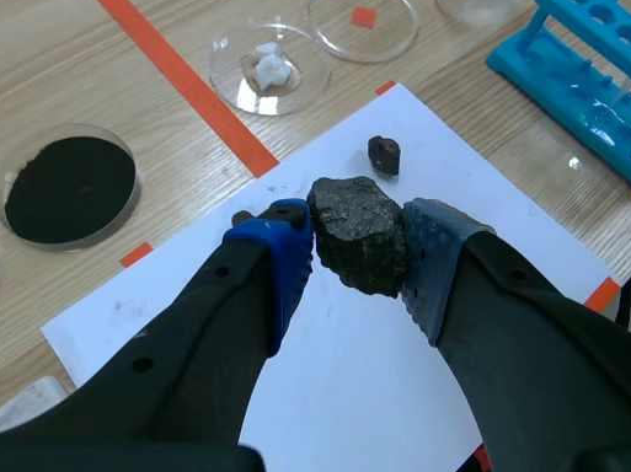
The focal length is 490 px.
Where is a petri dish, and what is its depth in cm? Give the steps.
Pixel: (363, 19)
Endpoints: (308, 19), (418, 19)
Span in the image = 418 − 308 = 110 px
Physical span ≈ 9.3 cm
Depth = focal length × physical span ÷ span in the image = 490 × 9.3 ÷ 110 = 41.4 cm
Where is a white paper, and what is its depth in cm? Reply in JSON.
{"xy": [361, 424], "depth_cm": 26.7}
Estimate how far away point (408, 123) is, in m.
0.36
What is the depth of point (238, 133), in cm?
34.4
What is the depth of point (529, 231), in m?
0.33
